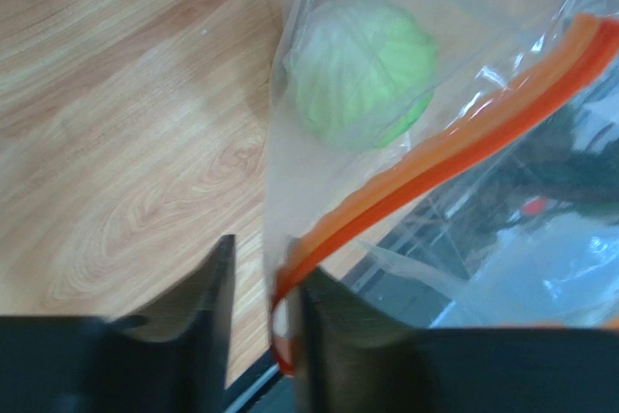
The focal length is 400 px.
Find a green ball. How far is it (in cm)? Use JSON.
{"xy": [357, 68], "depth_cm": 31.7}
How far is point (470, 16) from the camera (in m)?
0.372
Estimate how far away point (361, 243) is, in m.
0.387
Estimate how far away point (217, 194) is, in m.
0.292
